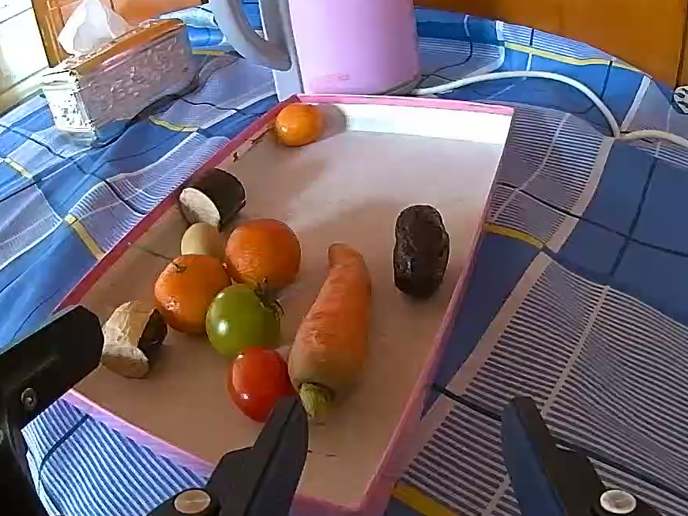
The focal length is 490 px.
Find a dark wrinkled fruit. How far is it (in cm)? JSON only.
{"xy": [420, 255], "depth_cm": 21.3}
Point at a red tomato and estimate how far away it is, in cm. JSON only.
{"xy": [257, 373], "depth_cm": 17.7}
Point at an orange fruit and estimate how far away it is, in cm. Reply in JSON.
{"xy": [192, 280], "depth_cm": 20.9}
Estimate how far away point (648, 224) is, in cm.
27.6
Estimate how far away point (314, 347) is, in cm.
17.5
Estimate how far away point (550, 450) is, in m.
0.09
